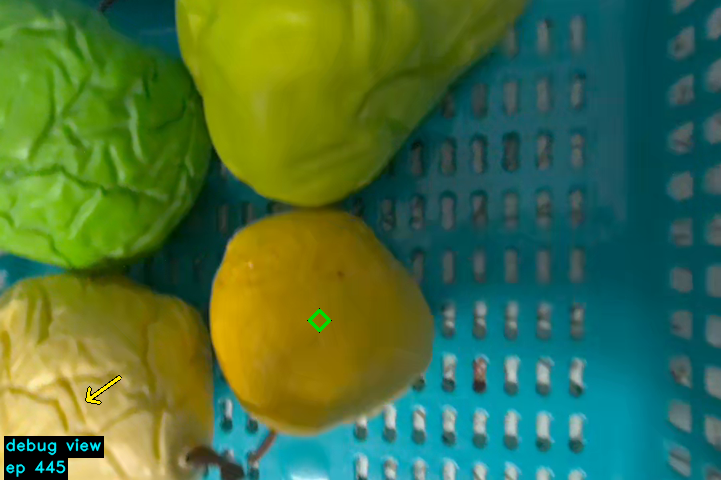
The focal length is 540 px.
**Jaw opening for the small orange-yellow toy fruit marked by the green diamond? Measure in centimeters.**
Close to 5.1 cm.

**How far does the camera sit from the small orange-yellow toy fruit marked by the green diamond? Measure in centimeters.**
12.0 cm from the camera.

